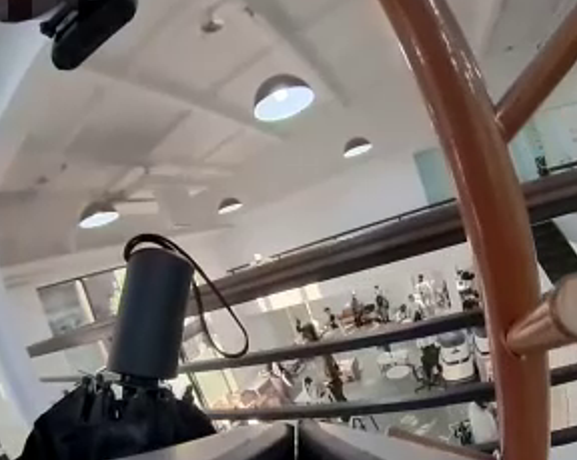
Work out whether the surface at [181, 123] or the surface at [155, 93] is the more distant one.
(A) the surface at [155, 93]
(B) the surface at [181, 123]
(B) the surface at [181, 123]

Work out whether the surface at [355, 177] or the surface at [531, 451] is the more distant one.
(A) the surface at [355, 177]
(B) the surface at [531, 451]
(A) the surface at [355, 177]

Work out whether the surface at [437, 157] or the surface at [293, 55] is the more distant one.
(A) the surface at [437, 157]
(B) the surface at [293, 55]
(A) the surface at [437, 157]

